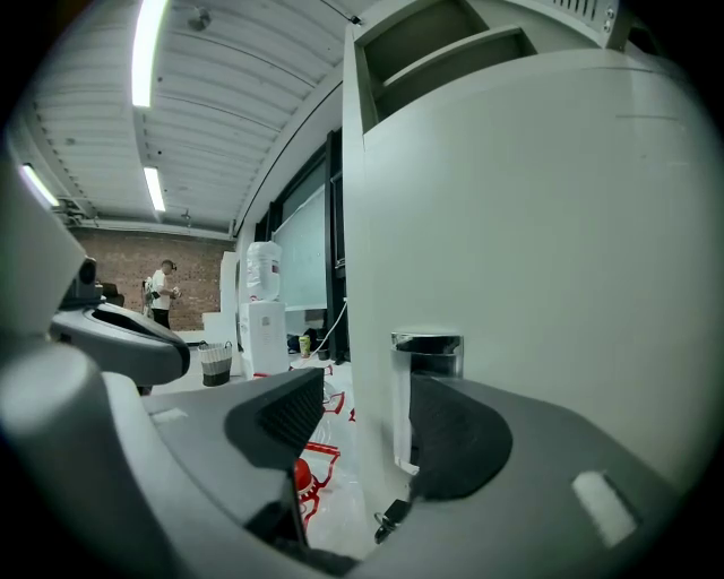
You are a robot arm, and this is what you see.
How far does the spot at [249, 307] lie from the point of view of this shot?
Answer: About 3.4 ft.
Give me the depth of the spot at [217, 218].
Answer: About 10.1 ft.
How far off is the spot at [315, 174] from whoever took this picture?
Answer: About 6.1 ft.
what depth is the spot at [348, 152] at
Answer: About 0.5 ft.
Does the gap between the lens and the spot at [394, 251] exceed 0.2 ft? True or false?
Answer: True.
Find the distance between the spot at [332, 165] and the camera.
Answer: About 4.4 ft.
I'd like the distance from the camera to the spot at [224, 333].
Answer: About 8.5 ft.
